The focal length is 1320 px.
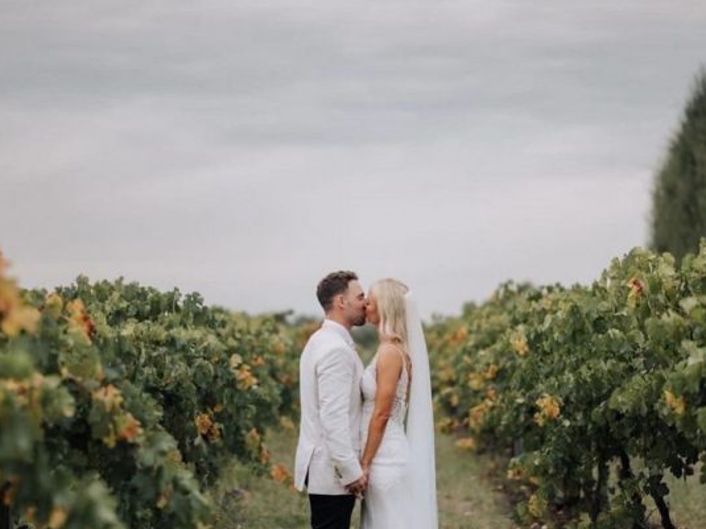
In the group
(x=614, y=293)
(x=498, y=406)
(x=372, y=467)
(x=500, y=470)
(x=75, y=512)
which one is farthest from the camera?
(x=500, y=470)

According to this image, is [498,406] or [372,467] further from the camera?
[498,406]

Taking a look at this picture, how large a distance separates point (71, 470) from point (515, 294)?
40.9 ft

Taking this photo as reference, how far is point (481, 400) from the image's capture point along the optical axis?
15188mm

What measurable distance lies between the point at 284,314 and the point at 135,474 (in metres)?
19.1

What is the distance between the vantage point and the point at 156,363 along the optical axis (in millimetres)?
7831

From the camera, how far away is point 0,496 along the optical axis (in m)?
5.77

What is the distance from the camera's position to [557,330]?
9063 mm

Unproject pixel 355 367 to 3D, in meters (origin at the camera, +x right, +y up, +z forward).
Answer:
(0.01, -0.53, 6.79)

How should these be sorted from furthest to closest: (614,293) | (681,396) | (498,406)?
(498,406)
(614,293)
(681,396)

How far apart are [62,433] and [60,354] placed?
0.45 meters

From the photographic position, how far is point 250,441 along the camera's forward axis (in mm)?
11434

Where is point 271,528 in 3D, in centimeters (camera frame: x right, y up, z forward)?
(-69, -223, 1119)

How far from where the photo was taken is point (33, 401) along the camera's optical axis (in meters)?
4.18

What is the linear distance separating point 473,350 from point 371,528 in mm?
9385

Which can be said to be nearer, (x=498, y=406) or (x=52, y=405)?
(x=52, y=405)

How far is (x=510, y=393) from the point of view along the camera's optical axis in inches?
441

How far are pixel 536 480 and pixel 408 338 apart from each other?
351 centimetres

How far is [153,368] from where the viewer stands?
25.0 feet

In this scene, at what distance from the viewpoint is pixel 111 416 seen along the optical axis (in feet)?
15.7

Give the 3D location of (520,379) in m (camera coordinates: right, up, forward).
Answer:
(1.32, -0.91, 10.46)

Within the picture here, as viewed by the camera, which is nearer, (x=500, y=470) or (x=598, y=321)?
(x=598, y=321)

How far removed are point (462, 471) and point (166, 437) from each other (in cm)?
1158
